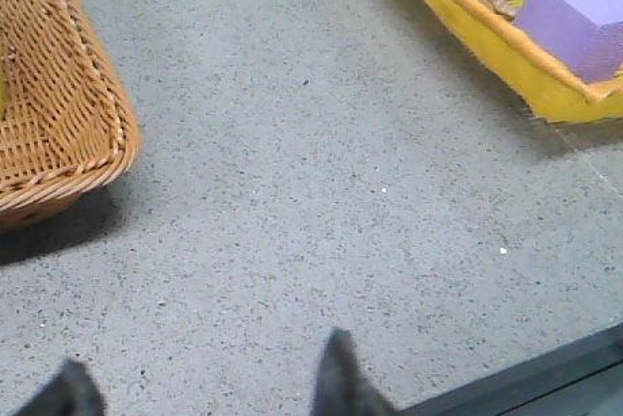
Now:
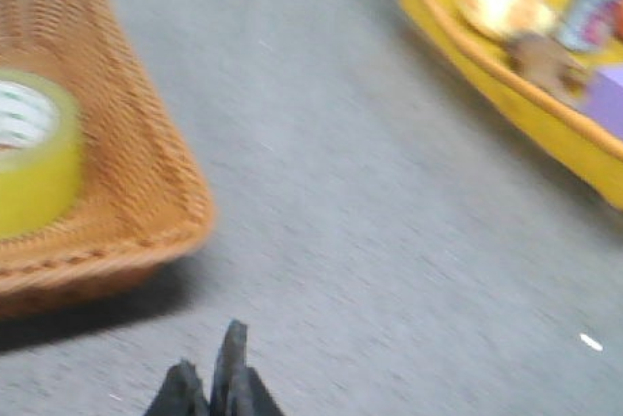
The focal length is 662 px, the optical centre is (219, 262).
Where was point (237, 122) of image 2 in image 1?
[169, 33]
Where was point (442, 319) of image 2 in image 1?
[366, 236]
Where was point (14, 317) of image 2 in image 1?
out of view
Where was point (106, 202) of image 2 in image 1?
[29, 124]
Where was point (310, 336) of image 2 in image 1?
[238, 258]
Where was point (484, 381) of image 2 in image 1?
[402, 295]
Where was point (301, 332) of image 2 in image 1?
[228, 254]
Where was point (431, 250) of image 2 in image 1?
[360, 166]
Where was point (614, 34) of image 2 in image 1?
out of view
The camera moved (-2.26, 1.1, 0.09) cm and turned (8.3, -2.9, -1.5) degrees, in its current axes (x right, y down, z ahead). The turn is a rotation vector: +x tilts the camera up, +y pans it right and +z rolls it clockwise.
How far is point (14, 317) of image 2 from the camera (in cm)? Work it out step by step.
Same point in image 1: out of view, so can't triangulate
Depth by eye ≈ 36.1 cm
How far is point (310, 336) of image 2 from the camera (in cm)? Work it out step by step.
Same point in image 1: (238, 258)
Lens distortion: small
Corrected for the turn = (238, 258) rotated by (-8.3, 2.9, 1.5) degrees = (271, 356)
Disparity in x = 271 - 310 = -39 px
Pixels from centre = 271 - 219 = 52 px
Depth = (focal length · move right - pixels from centre · move ahead) / disparity = (662 · (-2.26) - 52 · 0.09) / (-39) = (-1496.12 - 4.68) / (-39) = -1500.8 / (-39) = 38.5 cm
